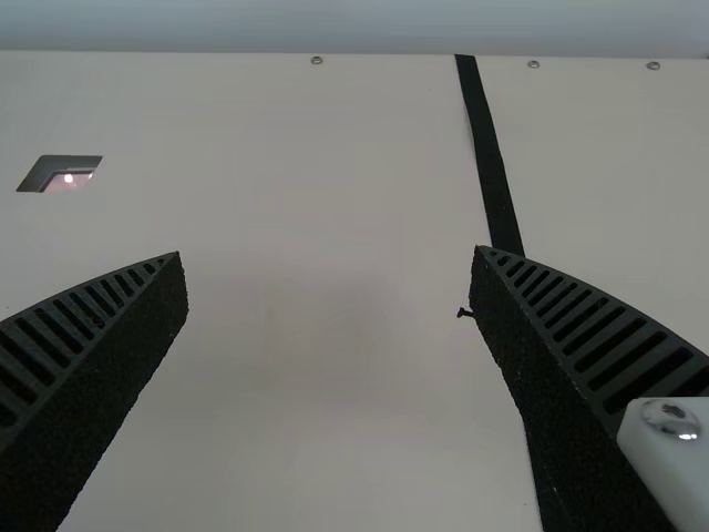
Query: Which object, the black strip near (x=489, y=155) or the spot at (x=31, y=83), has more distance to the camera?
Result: The spot at (x=31, y=83)
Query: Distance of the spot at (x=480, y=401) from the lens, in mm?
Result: 273mm
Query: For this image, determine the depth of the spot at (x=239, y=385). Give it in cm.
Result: 28.0cm
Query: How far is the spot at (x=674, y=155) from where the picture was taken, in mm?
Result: 416mm
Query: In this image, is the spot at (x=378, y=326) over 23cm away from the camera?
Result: Yes
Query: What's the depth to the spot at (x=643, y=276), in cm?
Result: 33.1cm
